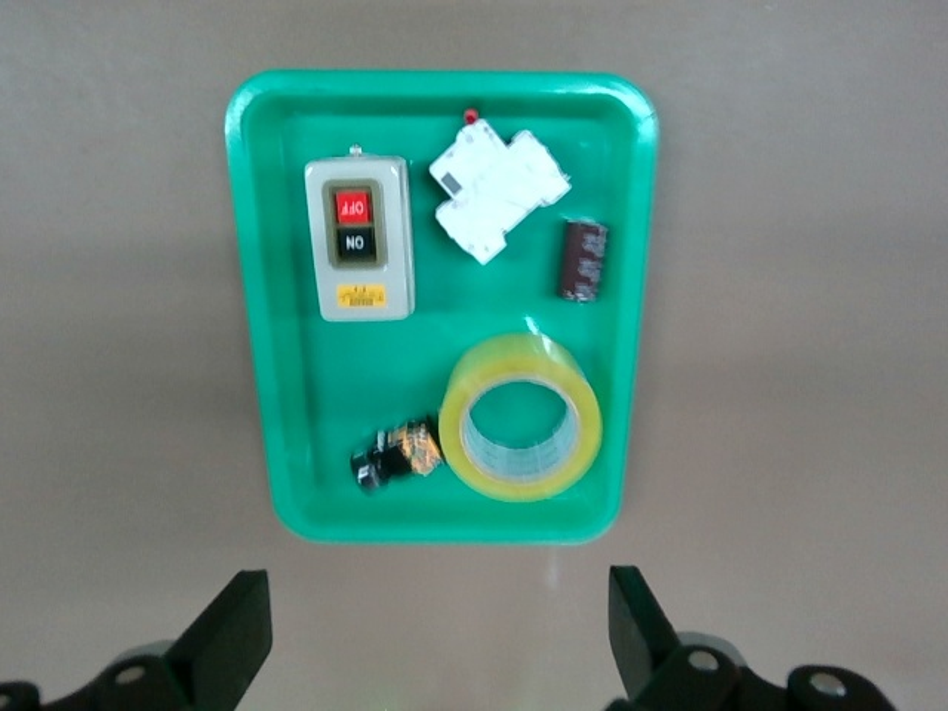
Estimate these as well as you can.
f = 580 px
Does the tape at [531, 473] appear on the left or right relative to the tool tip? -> right
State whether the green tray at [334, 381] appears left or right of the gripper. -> left
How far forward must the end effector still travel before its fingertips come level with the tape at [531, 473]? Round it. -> roughly 25 cm
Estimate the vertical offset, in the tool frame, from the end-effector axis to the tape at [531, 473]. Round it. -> down: 4 cm
